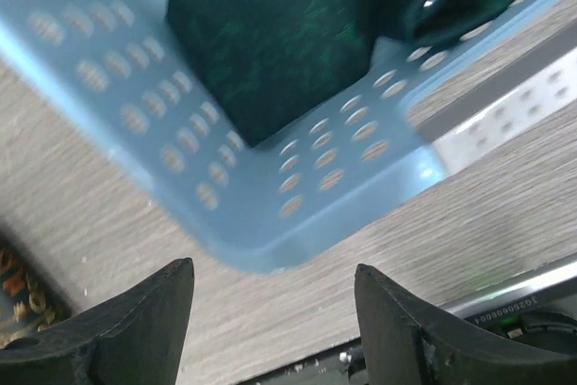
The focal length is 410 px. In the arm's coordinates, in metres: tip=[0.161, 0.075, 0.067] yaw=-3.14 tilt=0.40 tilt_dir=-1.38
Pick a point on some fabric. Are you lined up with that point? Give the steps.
Fabric: at (278, 52)
Where the gripper would land: (283, 203)
Error right in the image ≈ -0.003 m
Error up in the image ≈ 0.069 m
Image right, in the arm's axes = (cos(yaw), sin(yaw)) = (cos(-3.14), sin(-3.14)) = (-1.000, -0.002)
Image up, in the arm's axes = (-sin(yaw), cos(yaw)) = (0.002, -1.000)
Move = error right × image right + error up × image up = -0.003 × (-1.000, -0.002) + 0.069 × (0.002, -1.000) = (0.003, -0.069) m
Target = tip + move = (0.161, 0.075) + (0.003, -0.069) = (0.164, 0.006) m
Distance to move = √(0.003² + (-0.069)²) = 0.069 m
Lined up (within 0.02 m)? 0.069 ≥ 0.02, so no
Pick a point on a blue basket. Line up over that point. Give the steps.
Blue basket: at (270, 205)
Where the gripper would land: (283, 203)
Error right in the image ≈ 0.000 m
Error up in the image ≈ 0.028 m
Image right, in the arm's axes = (cos(yaw), sin(yaw)) = (cos(-3.14), sin(-3.14)) = (-1.000, -0.002)
Image up, in the arm's axes = (-sin(yaw), cos(yaw)) = (0.002, -1.000)
Move = error right × image right + error up × image up = 0.000 × (-1.000, -0.002) + 0.028 × (0.002, -1.000) = (0.000, -0.028) m
Target = tip + move = (0.161, 0.075) + (0.000, -0.028) = (0.161, 0.047) m
Distance to move = √(0.000² + (-0.028)²) = 0.028 m
Lined up before the move (within 0.02 m)? 0.028 ≥ 0.02, so no
